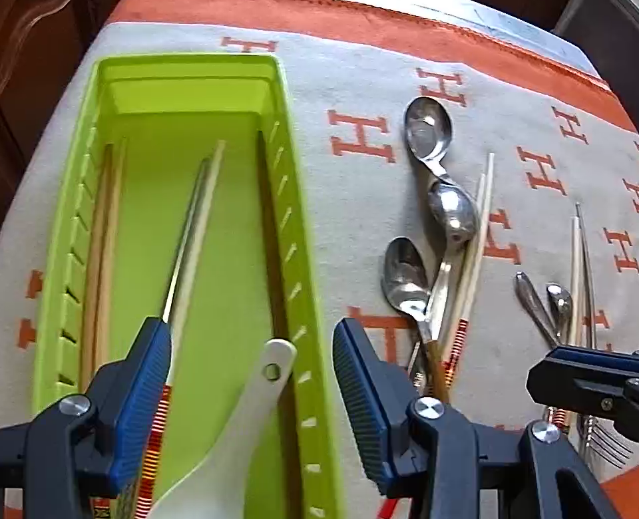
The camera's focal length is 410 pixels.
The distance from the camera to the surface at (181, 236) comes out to 21.4 cm.
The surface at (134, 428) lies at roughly 7.7 cm from the camera.
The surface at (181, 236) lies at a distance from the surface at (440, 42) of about 33.7 cm.
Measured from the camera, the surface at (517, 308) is 24.9 cm away.
